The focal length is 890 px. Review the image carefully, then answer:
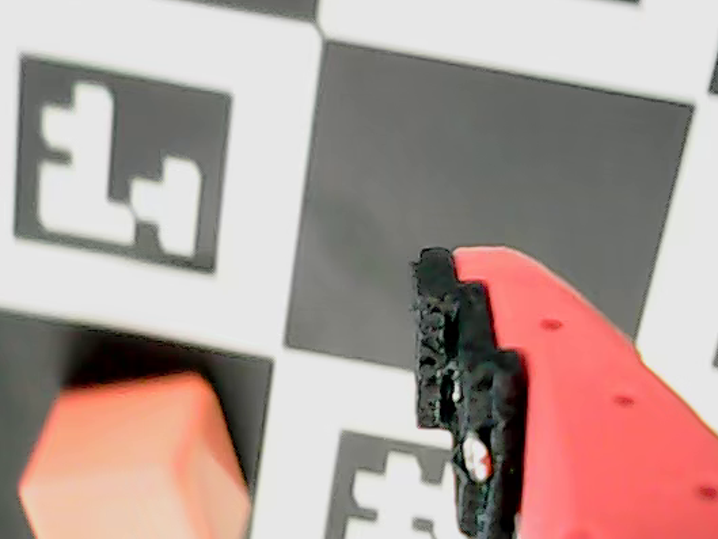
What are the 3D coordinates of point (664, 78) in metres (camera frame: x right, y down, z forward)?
(0.065, -0.041, 0.184)

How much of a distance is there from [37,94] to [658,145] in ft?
0.46

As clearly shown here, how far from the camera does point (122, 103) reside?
20.0 cm

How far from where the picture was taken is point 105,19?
19.4cm

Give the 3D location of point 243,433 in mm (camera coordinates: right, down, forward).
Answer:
(-30, 43, 232)

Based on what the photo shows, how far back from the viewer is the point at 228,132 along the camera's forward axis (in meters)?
0.20

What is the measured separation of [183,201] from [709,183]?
0.393ft

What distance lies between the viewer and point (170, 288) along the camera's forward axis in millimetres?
218

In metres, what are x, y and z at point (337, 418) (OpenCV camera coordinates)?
(-0.006, 0.038, 0.227)

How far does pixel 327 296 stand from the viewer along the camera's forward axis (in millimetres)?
214

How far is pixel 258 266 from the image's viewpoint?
0.698ft

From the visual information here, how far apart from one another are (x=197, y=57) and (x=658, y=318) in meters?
0.12

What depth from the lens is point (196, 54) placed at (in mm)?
194

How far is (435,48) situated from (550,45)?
2.4 centimetres

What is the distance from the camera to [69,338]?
227 mm

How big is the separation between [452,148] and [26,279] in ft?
0.36

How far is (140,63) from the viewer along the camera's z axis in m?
0.20

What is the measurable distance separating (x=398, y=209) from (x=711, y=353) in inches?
3.29
